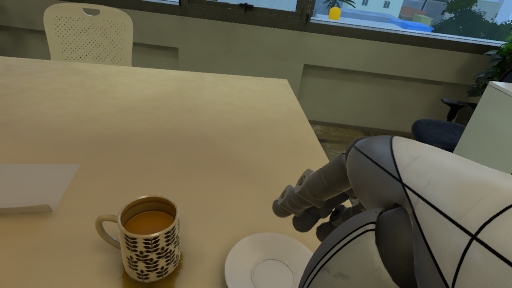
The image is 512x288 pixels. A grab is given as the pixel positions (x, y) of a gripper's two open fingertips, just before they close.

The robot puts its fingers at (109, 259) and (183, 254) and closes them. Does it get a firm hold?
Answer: No

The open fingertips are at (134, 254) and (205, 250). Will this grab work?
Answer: No

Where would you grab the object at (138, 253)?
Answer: [[117, 249], [183, 237]]

